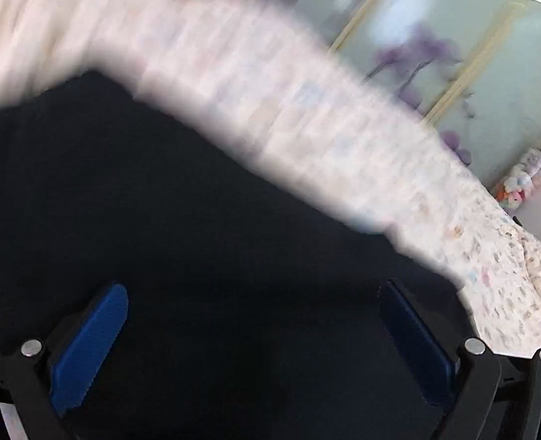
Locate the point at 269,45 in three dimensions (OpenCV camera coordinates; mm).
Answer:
(1, -365, 565)

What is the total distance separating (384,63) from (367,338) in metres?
2.104

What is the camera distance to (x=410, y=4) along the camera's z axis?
1.496 meters

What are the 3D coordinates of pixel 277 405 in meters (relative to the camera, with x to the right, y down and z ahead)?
(0.005, 0.091, 0.129)

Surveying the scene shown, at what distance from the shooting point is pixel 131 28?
11.50 inches

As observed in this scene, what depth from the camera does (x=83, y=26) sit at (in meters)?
0.229

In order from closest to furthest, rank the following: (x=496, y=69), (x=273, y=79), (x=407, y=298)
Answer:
(x=407, y=298), (x=273, y=79), (x=496, y=69)

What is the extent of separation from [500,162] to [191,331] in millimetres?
2512

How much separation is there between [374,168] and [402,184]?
0.237 feet

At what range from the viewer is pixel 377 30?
1676 mm

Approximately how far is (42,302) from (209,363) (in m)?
0.081

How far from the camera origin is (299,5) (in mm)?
1750

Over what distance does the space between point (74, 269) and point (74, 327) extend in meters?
0.048

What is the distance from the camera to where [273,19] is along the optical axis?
739 millimetres

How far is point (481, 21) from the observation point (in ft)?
4.466

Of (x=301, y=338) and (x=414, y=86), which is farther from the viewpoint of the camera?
(x=414, y=86)

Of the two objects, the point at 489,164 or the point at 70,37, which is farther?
the point at 489,164

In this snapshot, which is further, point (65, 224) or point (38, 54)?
point (38, 54)

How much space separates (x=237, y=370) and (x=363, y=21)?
2187 millimetres

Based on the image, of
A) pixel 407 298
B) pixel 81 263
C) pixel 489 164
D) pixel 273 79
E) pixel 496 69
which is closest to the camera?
pixel 407 298

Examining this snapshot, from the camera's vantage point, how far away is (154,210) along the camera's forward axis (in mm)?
145

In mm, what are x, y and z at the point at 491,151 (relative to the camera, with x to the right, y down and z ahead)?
(1669, -479, 1804)

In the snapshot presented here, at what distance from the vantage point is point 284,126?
0.370 metres
